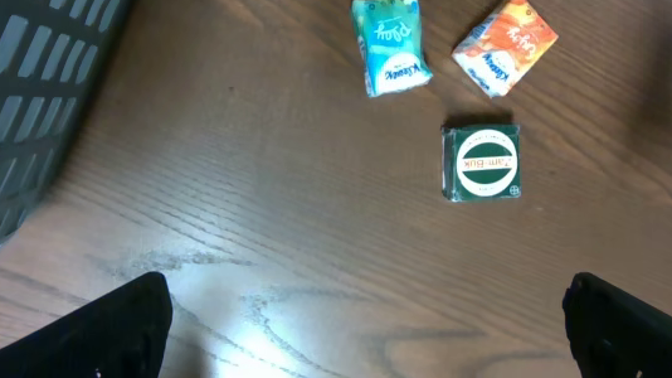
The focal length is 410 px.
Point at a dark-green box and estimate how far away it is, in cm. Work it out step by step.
Position in the image: (480, 146)
Opposite edges: (444, 163), (519, 162)
Size in pixels = √((519 - 444)² + (163 - 162)²) = 75 px
True size ≈ 6.5 cm
Distance = focal length × true size / size in pixels = 410 × 6.5 / 75 = 35.5 cm
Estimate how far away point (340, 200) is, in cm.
34.8
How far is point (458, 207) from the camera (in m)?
0.368
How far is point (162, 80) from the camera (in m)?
0.316
